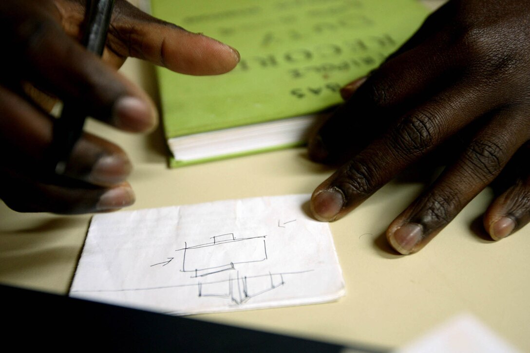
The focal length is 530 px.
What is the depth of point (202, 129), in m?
0.267
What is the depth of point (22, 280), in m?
0.218
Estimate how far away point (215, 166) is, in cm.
27.2
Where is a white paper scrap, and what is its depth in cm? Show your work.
Pixel: (210, 258)
Edge pixels: (78, 264), (335, 253)
Apparent size = sqrt((335 - 78)**2 + (264 - 253)**2) = 257 px
Physical size ~ 10.7 cm
Distance from the camera = focal length * physical size / apparent size = 530 * 10.7 / 257 = 22.1 cm
